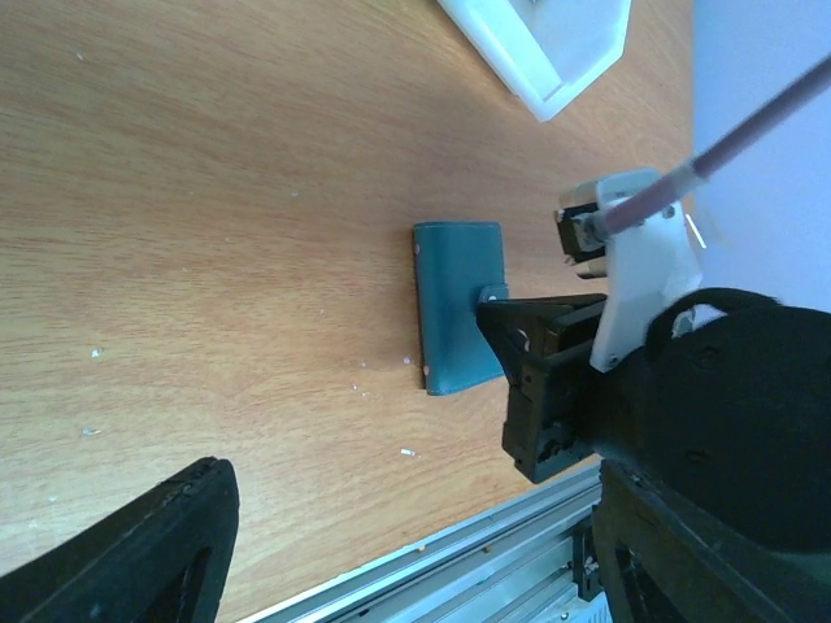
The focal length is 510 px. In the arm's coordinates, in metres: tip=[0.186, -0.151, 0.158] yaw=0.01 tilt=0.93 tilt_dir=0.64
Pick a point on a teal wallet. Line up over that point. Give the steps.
Teal wallet: at (460, 262)
Spot straight below the gripper: (134, 403)
Offset right in the image ~ 0.174 m
Offset up in the image ~ 0.071 m
Image right, in the arm's axes = (cos(yaw), sin(yaw)) = (cos(0.01), sin(0.01)) = (1.000, 0.010)
Image up, in the arm's axes = (-sin(yaw), cos(yaw)) = (-0.010, 1.000)
Move = offset right * image right + offset up * image up = 0.174 * (1.000, 0.010) + 0.071 * (-0.010, 1.000) = (0.173, 0.073) m
Target = tip + move = (0.186, -0.151) + (0.173, 0.073) = (0.359, -0.078) m
Distance to move = sqrt(0.173**2 + 0.073**2) = 0.188 m
Lined up before moving (within 0.02 m)? 0.188 >= 0.02, so no
